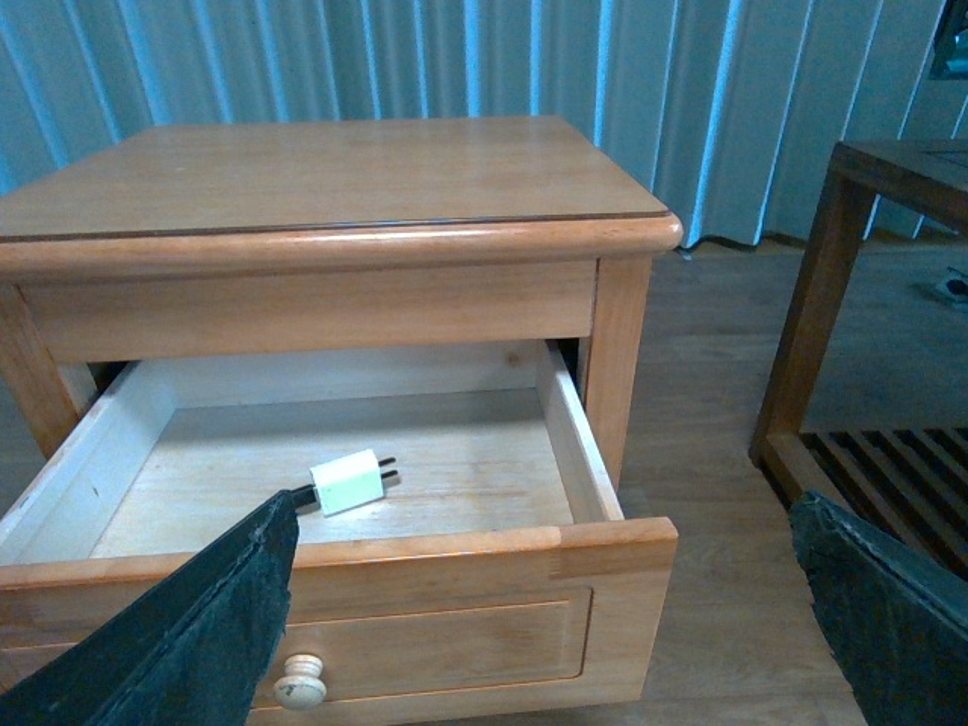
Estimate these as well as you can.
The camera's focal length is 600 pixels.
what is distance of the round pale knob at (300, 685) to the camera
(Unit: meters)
0.288 meters, roughly.
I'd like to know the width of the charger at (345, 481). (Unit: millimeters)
39 millimeters or so.
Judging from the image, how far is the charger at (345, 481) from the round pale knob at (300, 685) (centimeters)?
That's roughly 16.5 centimeters.
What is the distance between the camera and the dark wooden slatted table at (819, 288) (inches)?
Looks like 31.3 inches.
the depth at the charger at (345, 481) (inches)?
Roughly 17.2 inches.
